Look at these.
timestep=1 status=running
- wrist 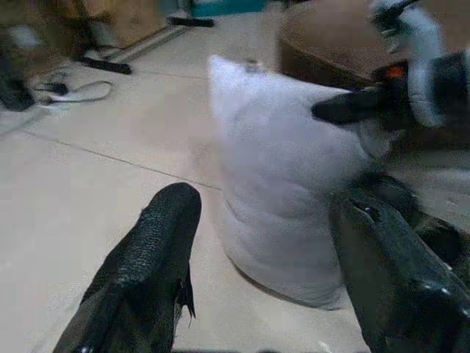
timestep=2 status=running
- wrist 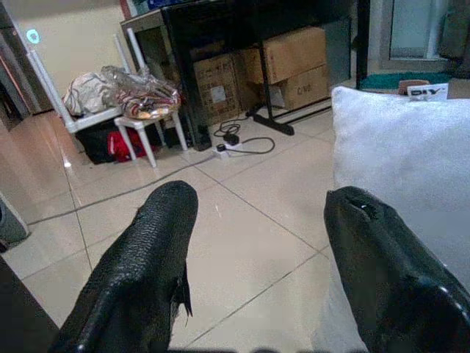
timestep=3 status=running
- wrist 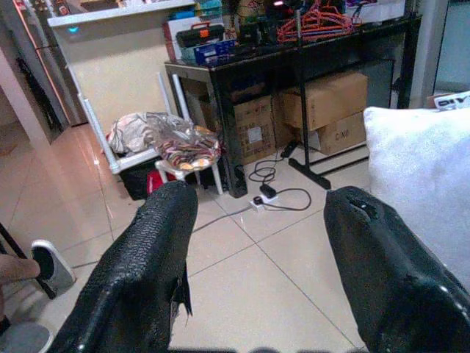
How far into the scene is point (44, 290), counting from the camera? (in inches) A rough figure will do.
46
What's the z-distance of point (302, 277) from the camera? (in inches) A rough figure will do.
43
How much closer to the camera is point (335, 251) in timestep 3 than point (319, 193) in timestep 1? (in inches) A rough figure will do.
12
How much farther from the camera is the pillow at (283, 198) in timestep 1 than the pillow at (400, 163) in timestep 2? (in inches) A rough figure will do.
8
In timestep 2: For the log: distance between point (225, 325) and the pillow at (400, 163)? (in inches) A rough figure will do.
24
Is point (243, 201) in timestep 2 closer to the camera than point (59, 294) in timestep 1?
no
